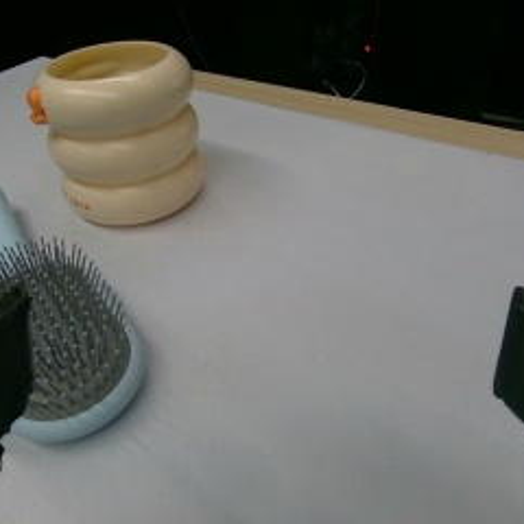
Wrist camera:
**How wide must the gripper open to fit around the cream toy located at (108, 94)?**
I'd say 10 centimetres.

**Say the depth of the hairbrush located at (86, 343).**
Close to 21 centimetres.

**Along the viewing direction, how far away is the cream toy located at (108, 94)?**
Estimated at 27 centimetres.

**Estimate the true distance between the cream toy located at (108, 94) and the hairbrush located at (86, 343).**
About 14 centimetres.

